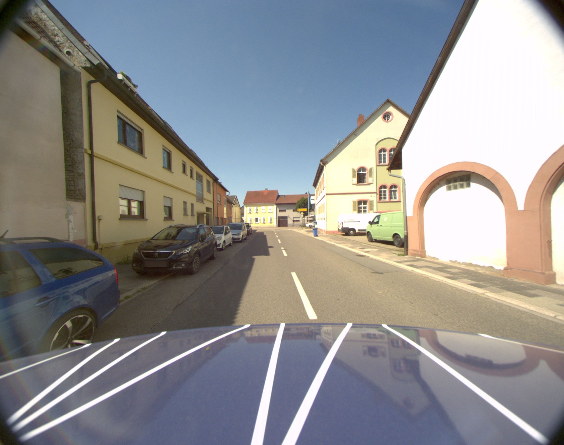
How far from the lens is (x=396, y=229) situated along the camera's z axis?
1039 centimetres

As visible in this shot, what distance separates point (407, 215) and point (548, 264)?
13.7ft

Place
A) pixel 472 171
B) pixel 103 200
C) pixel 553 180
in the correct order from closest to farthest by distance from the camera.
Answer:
pixel 553 180
pixel 472 171
pixel 103 200

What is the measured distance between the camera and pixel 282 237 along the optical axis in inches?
851

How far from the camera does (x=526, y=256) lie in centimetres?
451

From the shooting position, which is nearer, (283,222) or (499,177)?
(499,177)

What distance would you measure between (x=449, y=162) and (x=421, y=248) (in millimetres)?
3151

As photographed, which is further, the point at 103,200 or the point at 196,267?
the point at 103,200

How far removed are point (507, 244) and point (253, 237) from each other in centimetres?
2108

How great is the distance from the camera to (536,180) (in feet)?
14.1

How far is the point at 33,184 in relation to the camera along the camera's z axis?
198 inches

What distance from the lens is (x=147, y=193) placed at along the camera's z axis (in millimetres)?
9850

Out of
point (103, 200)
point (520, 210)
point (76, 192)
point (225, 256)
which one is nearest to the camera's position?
point (520, 210)

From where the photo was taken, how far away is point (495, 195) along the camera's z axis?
5.27m

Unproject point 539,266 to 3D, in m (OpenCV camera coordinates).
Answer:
(5.59, 0.90, 4.32)

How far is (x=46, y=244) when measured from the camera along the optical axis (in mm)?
5289

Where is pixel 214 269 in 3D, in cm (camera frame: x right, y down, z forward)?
(-260, 169, 747)

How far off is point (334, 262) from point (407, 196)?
13.3ft

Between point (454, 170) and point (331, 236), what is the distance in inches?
560

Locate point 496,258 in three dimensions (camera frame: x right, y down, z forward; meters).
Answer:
(5.72, 0.91, 5.32)

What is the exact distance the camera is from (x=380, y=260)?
27.4ft

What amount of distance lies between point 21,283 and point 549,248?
8577mm

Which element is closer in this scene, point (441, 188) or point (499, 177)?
point (499, 177)
